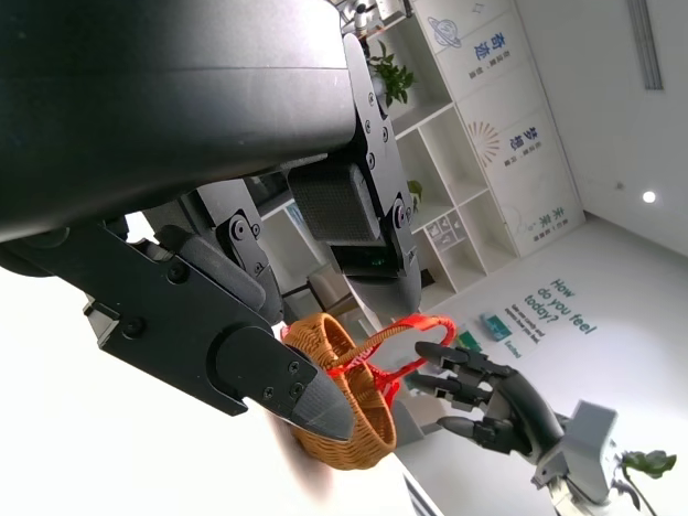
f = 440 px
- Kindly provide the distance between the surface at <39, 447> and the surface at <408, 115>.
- ~3.77 m
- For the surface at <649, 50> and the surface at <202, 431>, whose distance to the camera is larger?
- the surface at <649, 50>
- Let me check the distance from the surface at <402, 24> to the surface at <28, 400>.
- ~3.78 m
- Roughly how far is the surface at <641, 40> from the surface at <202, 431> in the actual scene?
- ~3.16 m
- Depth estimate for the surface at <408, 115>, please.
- ~3.69 m
